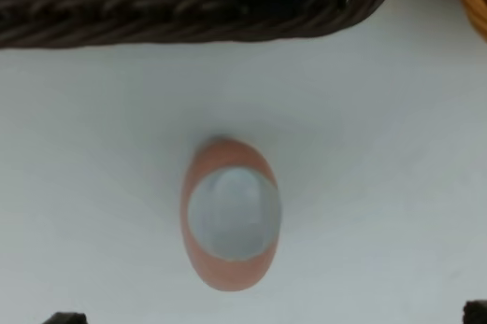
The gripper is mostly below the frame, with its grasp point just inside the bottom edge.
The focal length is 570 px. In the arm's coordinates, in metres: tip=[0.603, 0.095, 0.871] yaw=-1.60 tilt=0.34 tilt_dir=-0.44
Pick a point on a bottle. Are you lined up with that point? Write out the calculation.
Bottle: pixel (230, 213)
Where the gripper would land: (254, 265)
Error right in the picture ≈ -0.009 m
Error up in the picture ≈ 0.018 m
Picture right, in the arm's axes = (cos(yaw), sin(yaw)) = (cos(-1.60), sin(-1.60)) = (-0.029, -1.000)
Picture up, in the arm's axes = (-sin(yaw), cos(yaw)) = (1.000, -0.029)
Move = error right · picture right + error up · picture up = -0.009 · (-0.029, -1.000) + 0.018 · (1.000, -0.029) = (0.018, 0.008) m
New position = tip + move = (0.603, 0.095) + (0.018, 0.008) = (0.621, 0.103) m
Length of the move = √(0.018² + 0.008²) = 0.01970 m
Lined up (within 0.02 m)? 0.01970 < 0.02, so yes
